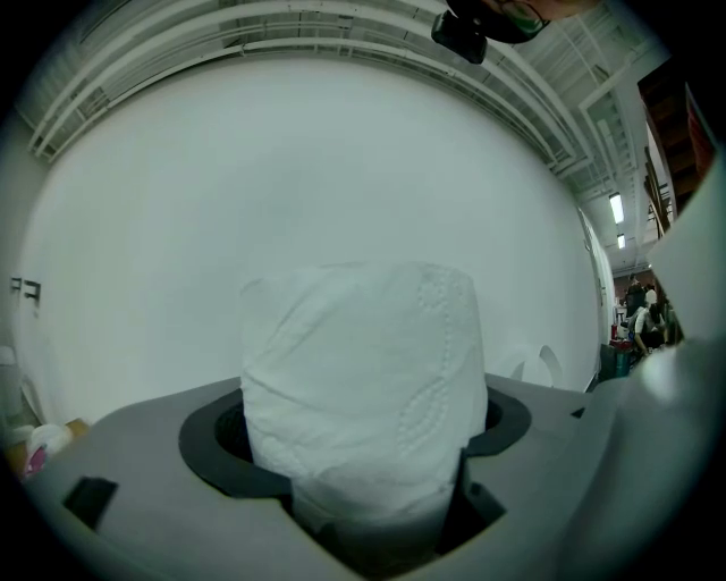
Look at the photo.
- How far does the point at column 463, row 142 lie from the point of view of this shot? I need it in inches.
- 20.6 in.
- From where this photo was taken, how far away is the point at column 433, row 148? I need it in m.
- 0.472 m.
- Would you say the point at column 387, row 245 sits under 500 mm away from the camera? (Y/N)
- Y.
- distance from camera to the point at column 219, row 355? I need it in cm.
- 25.8 cm.
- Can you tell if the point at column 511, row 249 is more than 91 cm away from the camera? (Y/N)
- N.
